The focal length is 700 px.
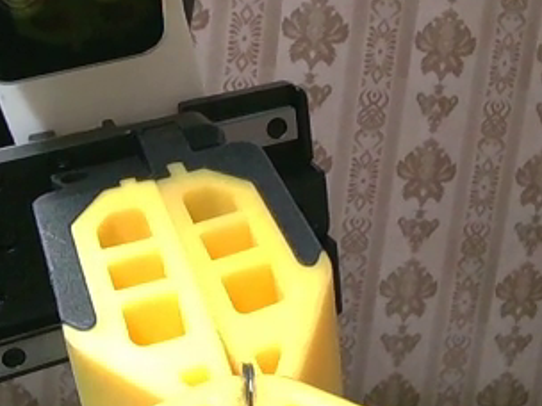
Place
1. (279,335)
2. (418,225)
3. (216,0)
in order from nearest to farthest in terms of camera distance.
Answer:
1. (279,335)
2. (216,0)
3. (418,225)

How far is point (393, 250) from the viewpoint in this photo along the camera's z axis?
76.7 centimetres

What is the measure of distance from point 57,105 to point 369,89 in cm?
57.0

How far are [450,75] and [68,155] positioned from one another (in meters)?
0.624

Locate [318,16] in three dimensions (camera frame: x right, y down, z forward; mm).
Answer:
(46, -184, 676)

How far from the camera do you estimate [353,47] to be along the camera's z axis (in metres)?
0.693

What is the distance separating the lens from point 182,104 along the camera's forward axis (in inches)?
7.13

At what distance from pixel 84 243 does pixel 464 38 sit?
65.4 cm

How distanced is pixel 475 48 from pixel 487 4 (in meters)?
0.047

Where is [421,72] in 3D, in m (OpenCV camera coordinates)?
(0.155, -0.136, 0.718)

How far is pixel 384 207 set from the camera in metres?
0.750

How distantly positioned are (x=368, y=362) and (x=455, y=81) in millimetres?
324

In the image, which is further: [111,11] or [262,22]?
[262,22]

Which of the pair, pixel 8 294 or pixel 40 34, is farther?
pixel 8 294

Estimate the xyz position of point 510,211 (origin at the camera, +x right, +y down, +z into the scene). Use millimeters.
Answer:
(266, 8, 788)

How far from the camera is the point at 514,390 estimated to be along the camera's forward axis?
33.82 inches

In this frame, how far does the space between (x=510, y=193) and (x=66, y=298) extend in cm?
72.3

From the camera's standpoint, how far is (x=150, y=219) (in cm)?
14.0

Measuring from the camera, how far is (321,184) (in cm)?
19.6

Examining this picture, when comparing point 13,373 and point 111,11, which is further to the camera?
point 13,373

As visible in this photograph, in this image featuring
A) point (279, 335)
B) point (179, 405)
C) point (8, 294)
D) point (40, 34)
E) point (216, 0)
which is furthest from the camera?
point (216, 0)

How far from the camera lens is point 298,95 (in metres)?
0.191

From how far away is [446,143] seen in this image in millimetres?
747
